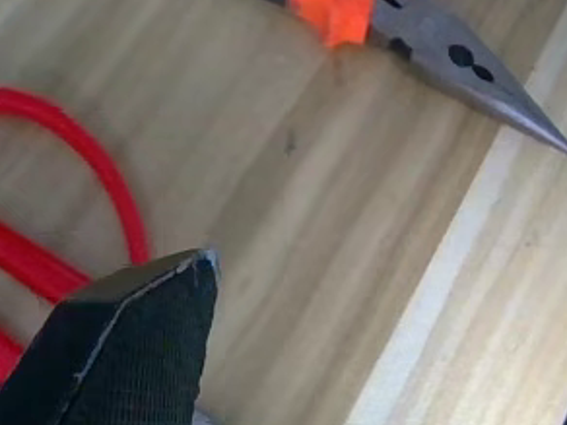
Checking the surface at 463,402 against the surface at 183,354, the farther from the camera turns out to be the surface at 463,402.
Judging by eye, the surface at 179,165 is 8.8 inches from the camera.
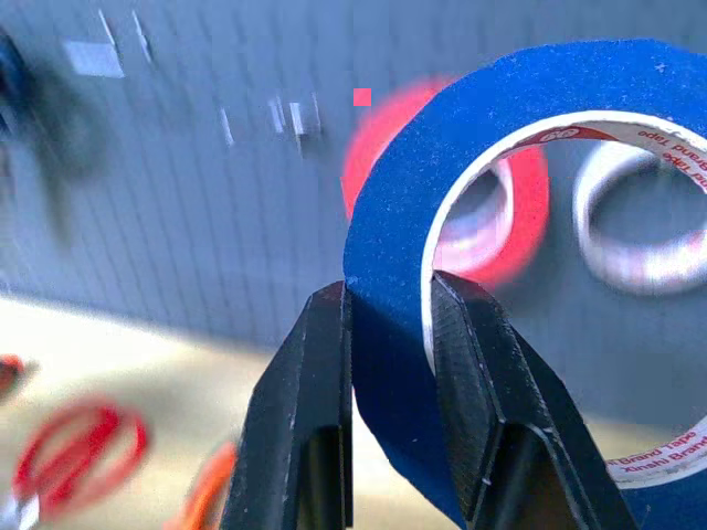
Checking the surface at 614,28 against the surface at 461,411, the farther from the camera turns out to be the surface at 614,28.
Judging by eye, the surface at 474,293 is 3.4 inches from the camera.
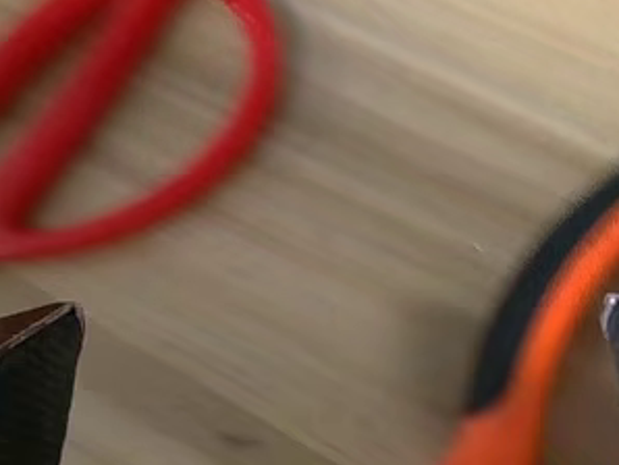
Checking the surface at 568,245 against the surface at 304,38, the farther from the camera turns out to be the surface at 304,38.
Judging by eye, the surface at 79,57 is 7.1 inches from the camera.
